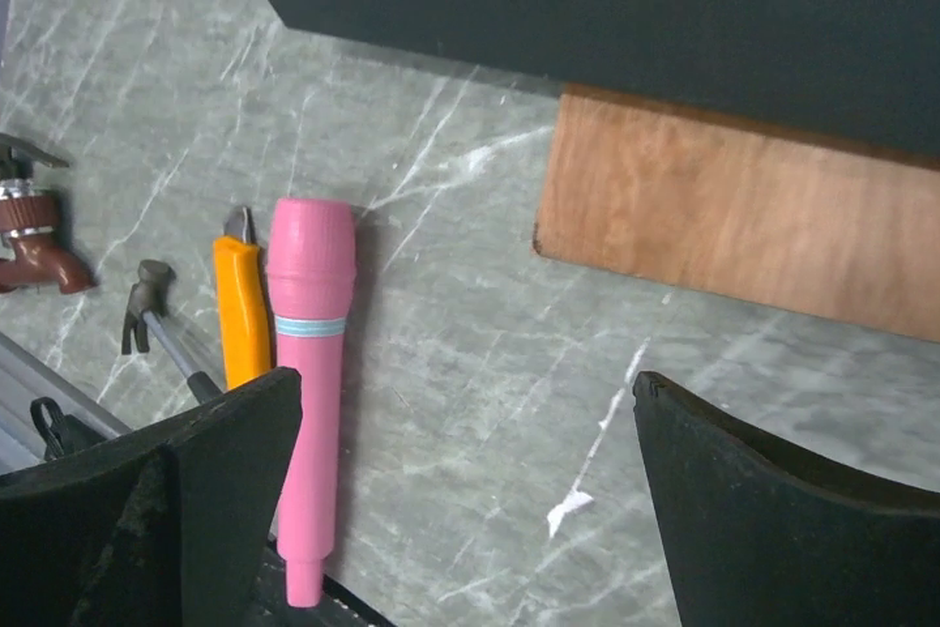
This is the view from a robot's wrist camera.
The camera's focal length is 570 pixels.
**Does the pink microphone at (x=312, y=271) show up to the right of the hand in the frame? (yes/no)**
No

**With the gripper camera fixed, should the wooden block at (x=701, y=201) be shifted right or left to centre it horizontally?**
Left

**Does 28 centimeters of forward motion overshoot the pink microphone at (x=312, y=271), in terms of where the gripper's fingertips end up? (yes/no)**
Yes

